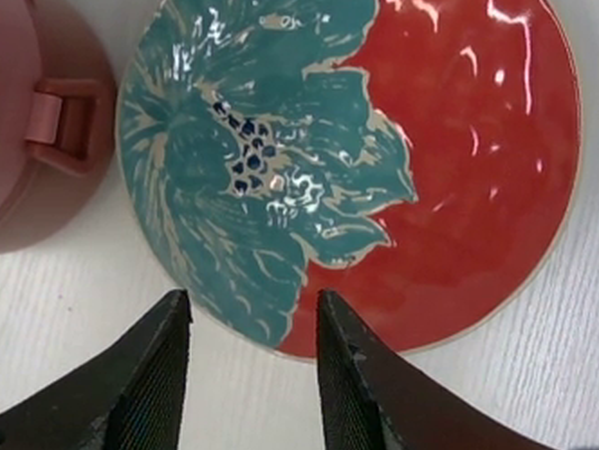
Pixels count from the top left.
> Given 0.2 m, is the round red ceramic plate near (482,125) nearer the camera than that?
No
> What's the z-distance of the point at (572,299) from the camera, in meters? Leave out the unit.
0.336
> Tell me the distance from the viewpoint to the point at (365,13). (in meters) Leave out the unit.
0.335
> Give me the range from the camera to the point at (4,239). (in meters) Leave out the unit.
0.303
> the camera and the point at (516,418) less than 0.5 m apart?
Yes
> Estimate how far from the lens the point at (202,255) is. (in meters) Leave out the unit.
0.341
